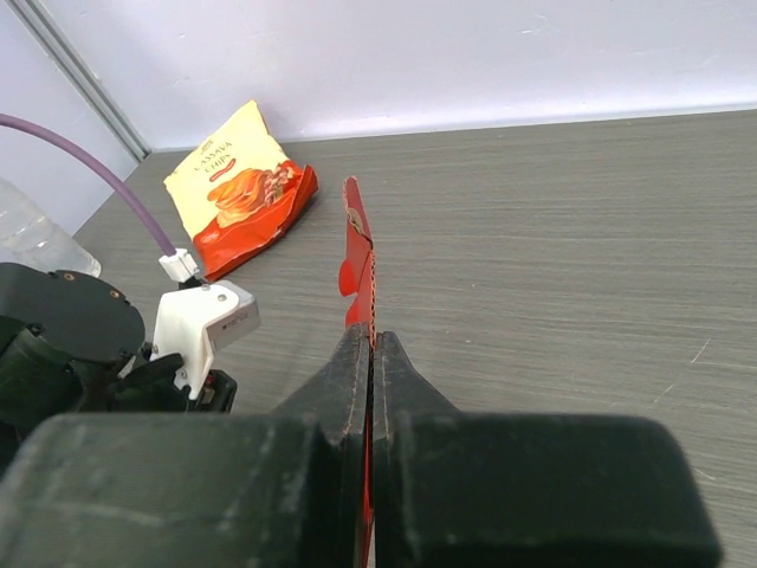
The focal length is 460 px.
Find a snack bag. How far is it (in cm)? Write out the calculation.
Location: (238, 189)
Opposite edges: (189, 234), (283, 152)
Size in the image = sqrt((283 - 189)**2 + (234 - 152)**2) = 125 px
Real size ~ 16.8 cm
Distance from the camera = focal length * real size / size in the image = 460 * 16.8 / 125 = 61.8 cm
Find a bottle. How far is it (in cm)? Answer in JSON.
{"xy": [32, 237], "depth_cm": 57.3}
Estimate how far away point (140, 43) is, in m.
0.718
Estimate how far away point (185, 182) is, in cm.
68.2
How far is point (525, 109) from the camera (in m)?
0.603
